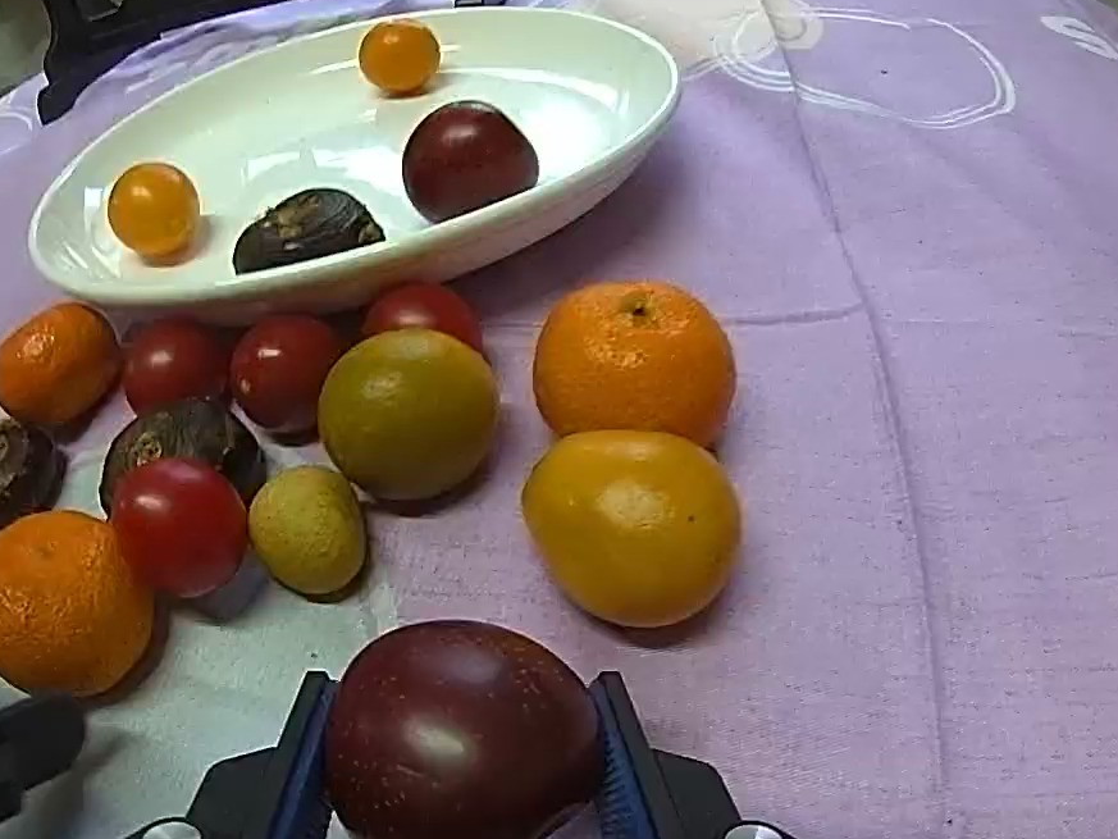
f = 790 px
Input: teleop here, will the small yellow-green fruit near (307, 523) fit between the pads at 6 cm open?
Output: yes
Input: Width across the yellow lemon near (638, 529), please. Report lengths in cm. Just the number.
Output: 3.9
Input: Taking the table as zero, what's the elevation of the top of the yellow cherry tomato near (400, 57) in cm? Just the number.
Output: 3.8
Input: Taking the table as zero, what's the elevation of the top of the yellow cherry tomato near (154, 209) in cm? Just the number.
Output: 4.2
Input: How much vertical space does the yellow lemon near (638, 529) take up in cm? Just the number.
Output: 3.0
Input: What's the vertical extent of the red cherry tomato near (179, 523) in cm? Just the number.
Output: 3.4
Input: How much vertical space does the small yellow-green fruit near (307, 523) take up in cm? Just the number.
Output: 2.1
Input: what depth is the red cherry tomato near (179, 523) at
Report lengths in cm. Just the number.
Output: 15.3
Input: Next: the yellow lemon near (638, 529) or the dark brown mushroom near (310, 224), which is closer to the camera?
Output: yellow lemon
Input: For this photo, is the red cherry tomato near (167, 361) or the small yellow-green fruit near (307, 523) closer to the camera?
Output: small yellow-green fruit
